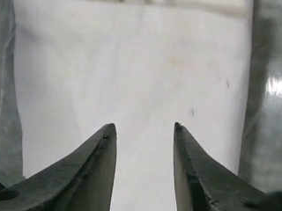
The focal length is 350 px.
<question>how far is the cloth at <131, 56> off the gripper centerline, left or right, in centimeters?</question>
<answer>Left: 1.2 centimeters.</answer>
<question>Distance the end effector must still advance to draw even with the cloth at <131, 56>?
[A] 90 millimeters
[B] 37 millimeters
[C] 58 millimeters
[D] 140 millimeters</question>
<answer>[A] 90 millimeters</answer>
